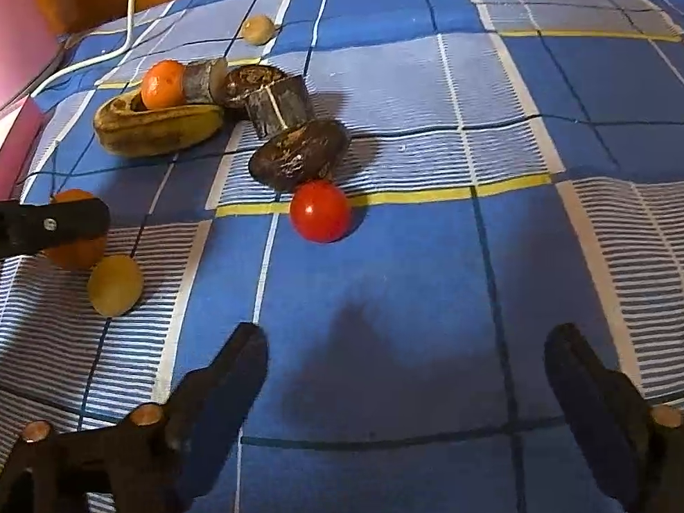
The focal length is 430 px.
- Let me check the distance from the small red tomato seen at (319, 205) to the banana seen at (131, 130). Use millimetres.
- 146 mm
- Ignore everything else; how wide is the small red tomato seen at (319, 205), in millimetres?
- 26 mm
- Camera-to-banana seen at (131, 130) range, in millimetres?
- 217 mm
